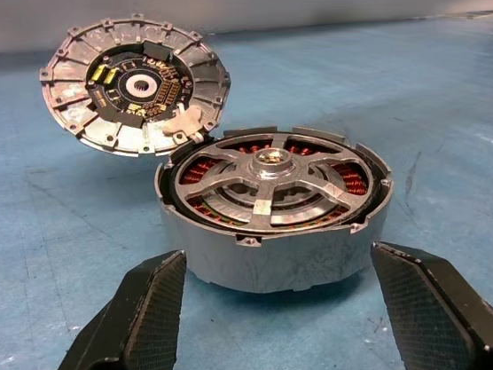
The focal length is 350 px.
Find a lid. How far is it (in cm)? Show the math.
Position in the image: (136, 86)
Endpoints: (50, 60), (220, 113)
Span in pixels = √((220 − 50)² + (113 − 60)²) = 178 px
Real span ≈ 8.8 cm
Depth = focal length × real span / span in pixels = 350 × 8.8 / 178 = 17.3 cm
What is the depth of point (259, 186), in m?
0.140
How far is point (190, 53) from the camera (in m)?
0.190
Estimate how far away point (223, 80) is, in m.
0.187
